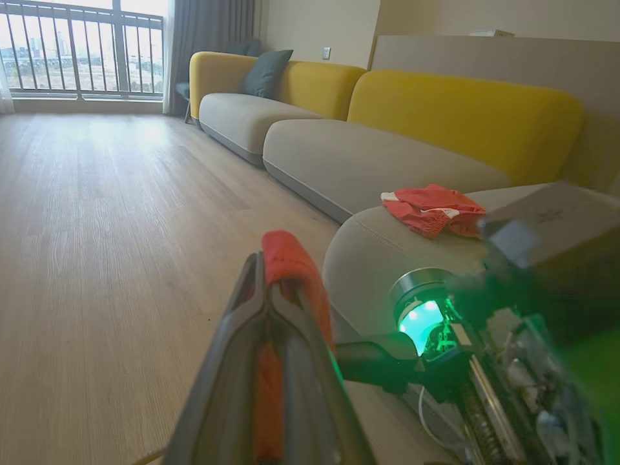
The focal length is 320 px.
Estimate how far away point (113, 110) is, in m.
3.247
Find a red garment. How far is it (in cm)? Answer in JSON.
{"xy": [432, 207], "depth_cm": 62.6}
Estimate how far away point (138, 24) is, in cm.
333.0
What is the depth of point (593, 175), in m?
1.256
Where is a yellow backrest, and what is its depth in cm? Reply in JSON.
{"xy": [507, 123], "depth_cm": 127.9}
